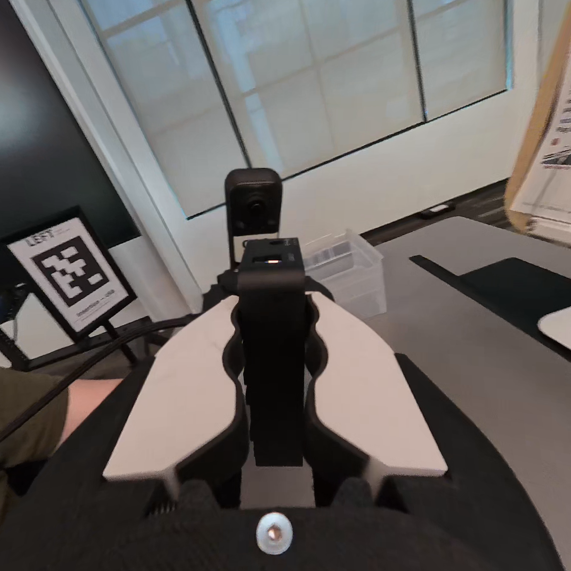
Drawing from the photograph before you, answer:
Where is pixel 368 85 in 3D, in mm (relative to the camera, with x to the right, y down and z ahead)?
(674, -1600, 2749)

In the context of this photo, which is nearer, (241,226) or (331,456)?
(331,456)

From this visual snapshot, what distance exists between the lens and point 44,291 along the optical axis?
0.789 metres

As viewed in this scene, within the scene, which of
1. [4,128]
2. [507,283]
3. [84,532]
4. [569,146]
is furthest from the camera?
[4,128]

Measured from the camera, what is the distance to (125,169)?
2478mm

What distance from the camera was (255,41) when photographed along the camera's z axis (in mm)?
2579

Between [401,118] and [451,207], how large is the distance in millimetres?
883

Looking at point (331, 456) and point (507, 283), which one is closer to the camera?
point (331, 456)

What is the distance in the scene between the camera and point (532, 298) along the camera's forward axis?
1.435 ft

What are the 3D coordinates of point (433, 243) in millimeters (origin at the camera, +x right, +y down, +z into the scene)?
(321, -83, 695)

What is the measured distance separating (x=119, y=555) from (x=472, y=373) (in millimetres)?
401

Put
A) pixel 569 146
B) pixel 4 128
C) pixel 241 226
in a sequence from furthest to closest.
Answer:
pixel 4 128
pixel 569 146
pixel 241 226

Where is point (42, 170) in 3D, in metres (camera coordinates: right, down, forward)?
(-0.985, -0.452, 1.303)

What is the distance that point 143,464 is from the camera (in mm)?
60

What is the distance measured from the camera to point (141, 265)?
8.839ft

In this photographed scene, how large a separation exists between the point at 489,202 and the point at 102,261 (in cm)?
305.2

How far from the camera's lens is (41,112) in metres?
1.243

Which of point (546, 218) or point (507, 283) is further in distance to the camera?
point (507, 283)

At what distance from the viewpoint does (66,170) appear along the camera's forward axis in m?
1.314

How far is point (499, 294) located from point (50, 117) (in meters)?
1.582

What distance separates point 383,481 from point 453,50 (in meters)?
3.511

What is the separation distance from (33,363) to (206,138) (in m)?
2.102

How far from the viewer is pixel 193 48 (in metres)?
2.547
